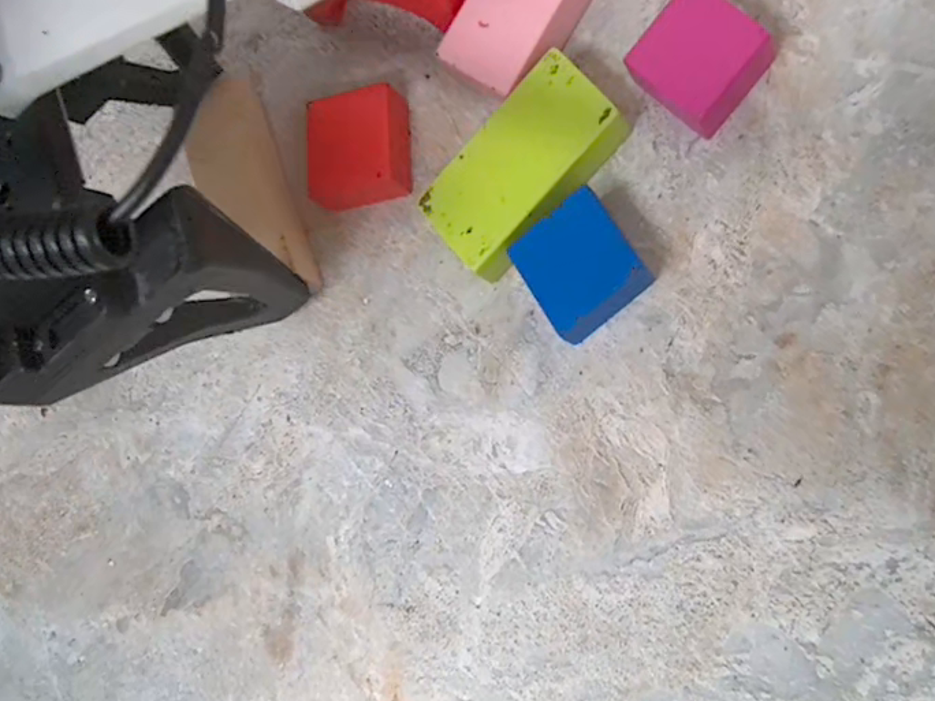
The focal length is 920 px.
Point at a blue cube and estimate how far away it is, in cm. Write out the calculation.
Position in the image: (583, 271)
Endpoints: (542, 220), (615, 313)
Apparent size = √((615 - 542)² + (313 - 220)²) = 118 px
Physical size ≈ 3.3 cm
Distance from the camera = focal length · physical size / apparent size = 920 · 3.3 / 118 = 25.7 cm
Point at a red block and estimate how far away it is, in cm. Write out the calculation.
Position in the image: (356, 122)
Endpoints: (355, 90), (361, 206)
Apparent size = √((361 - 355)² + (206 - 90)²) = 116 px
Physical size ≈ 3.5 cm
Distance from the camera = focal length · physical size / apparent size = 920 · 3.5 / 116 = 27.8 cm
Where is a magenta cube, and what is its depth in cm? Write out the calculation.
Position in the image: (701, 53)
Endpoints: (663, 104), (739, 8)
Apparent size = √((739 - 663)² + (104 - 8)²) = 122 px
Physical size ≈ 3.3 cm
Distance from the camera = focal length · physical size / apparent size = 920 · 3.3 / 122 = 24.9 cm
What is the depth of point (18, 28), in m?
0.206
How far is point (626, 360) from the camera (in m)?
0.263
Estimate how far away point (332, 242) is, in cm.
30.0
